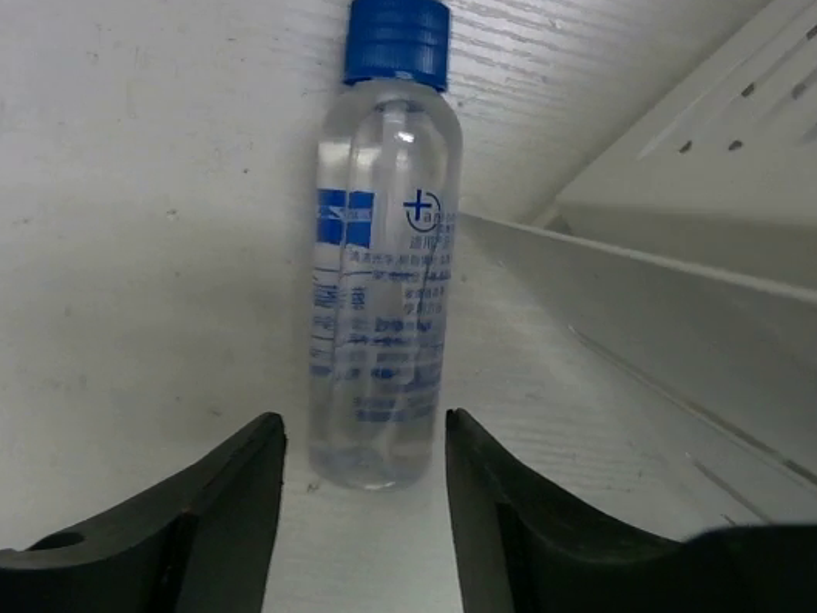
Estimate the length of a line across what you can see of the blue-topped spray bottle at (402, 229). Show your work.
Actual span ~ 3.1 cm
Edge pixels: (318, 226), (453, 232)
Span in the image = sqrt((453 - 318)**2 + (232 - 226)**2) = 135 px
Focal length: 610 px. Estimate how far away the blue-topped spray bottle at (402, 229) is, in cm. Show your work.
Distance from the camera = focal length * actual span / span in the image = 610 * 3.1 / 135 = 14.0 cm
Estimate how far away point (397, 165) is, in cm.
13.0
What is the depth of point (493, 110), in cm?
14.9
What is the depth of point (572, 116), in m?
0.151
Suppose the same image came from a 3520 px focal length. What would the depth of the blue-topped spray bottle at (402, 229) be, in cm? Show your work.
Distance from the camera = focal length * actual span / span in the image = 3520 * 3.1 / 135 = 80.8 cm
